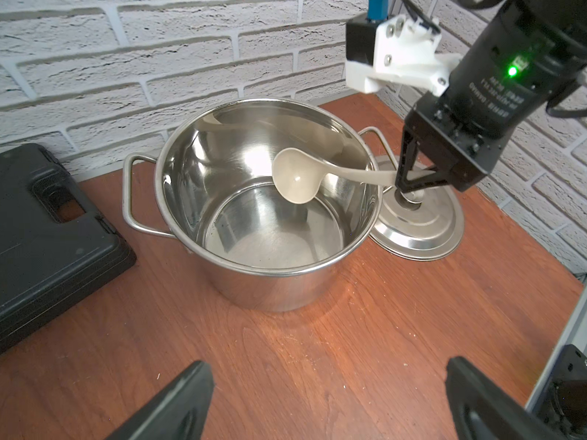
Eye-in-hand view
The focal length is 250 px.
Distance from the fingertips to the steel pot at [268, 246]: 34.1 cm.
To land the fingertips on the white bracket at [408, 63], translate the gripper 6.0 cm to the right, 10.7 cm up and 16.2 cm forward.
Measured sideways from the fingers, the position of the spoon at [300, 170] is 4.3 cm to the left.
The lateral shift required before the jaws line up with the black case at [53, 254] is 33.8 cm to the left.
To bring the tool in line with the steel lid at [418, 231], nudge it right.
